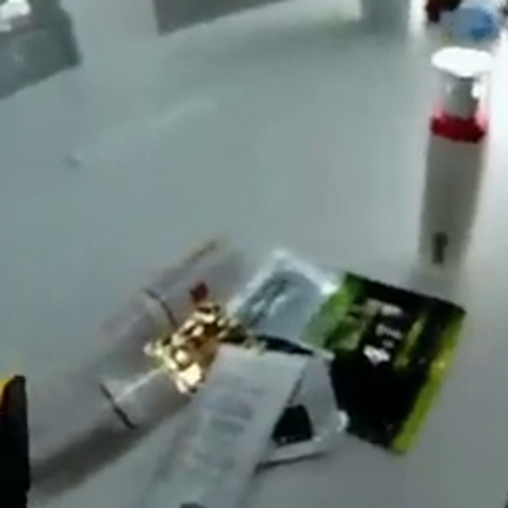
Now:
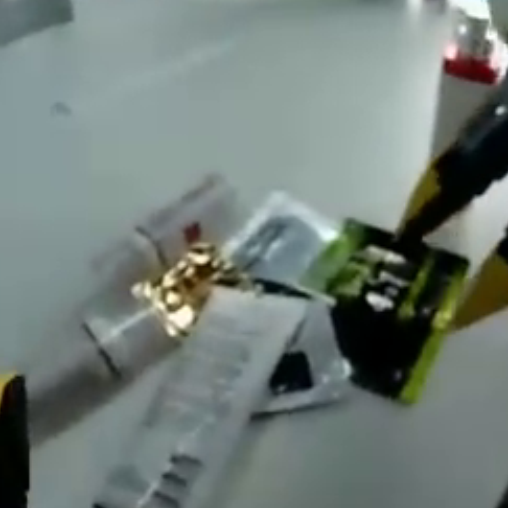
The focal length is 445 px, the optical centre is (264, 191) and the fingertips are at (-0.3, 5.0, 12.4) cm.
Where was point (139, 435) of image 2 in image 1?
[153, 486]
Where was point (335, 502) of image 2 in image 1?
out of view
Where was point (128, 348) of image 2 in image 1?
[142, 404]
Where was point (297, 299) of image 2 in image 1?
[299, 355]
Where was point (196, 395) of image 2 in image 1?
[205, 449]
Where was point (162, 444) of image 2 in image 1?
[174, 493]
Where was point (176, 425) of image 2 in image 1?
[187, 476]
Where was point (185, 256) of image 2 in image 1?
[192, 315]
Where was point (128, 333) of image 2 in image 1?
[141, 391]
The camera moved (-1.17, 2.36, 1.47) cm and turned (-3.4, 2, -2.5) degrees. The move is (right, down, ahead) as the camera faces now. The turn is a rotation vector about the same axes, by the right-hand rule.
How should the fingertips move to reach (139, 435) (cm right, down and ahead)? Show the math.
Same point in image 1: (153, 486)
Lens distortion: too large to triangulate
Estimated depth ≈ 17.6 cm
Right of the camera ≈ -5.8 cm
Down from the camera ≈ 11.2 cm
From the fingertips = (right, down, depth) - fingertips = (-5.8, 11.2, 17.6) - (-0.3, 5.0, 12.4) = (-5.5, 6.2, 5.2) cm
Would closing now pinch that exact spot? no
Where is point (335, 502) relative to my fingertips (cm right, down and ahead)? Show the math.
Same point in image 1: out of view, so can't triangulate
Estimated depth ≈ 16.6 cm
Right of the camera ≈ 3.2 cm
Down from the camera ≈ 14.3 cm
From the fingertips = (right, down, depth) - fingertips = (3.2, 14.3, 16.6) - (-0.3, 5.0, 12.4) = (3.5, 9.3, 4.2) cm
Would closing now pinch that exact spot? no
